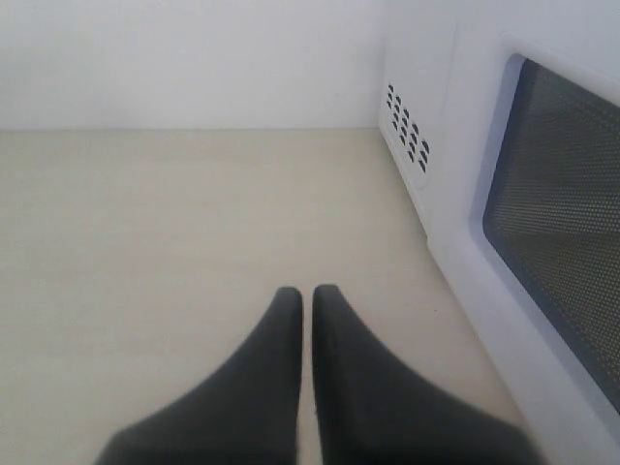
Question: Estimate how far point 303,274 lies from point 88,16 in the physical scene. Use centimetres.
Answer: 41.4 cm

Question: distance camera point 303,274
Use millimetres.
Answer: 391 mm

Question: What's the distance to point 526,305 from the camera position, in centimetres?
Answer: 27.2 cm

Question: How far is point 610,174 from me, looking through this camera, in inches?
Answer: 8.7 in

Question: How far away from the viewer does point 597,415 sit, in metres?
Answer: 0.213 m

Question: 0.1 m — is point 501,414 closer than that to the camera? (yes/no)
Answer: no

